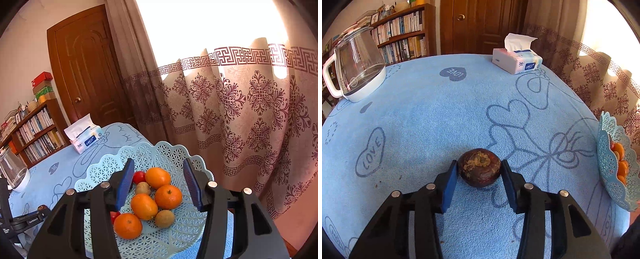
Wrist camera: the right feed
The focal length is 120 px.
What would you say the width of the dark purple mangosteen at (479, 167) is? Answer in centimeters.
about 3.8 cm
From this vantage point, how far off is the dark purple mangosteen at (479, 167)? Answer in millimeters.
about 103 mm
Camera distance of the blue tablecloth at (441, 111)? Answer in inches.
about 6.9 in
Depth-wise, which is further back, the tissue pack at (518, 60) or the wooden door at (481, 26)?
the wooden door
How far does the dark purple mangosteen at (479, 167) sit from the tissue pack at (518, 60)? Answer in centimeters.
about 26.2 cm
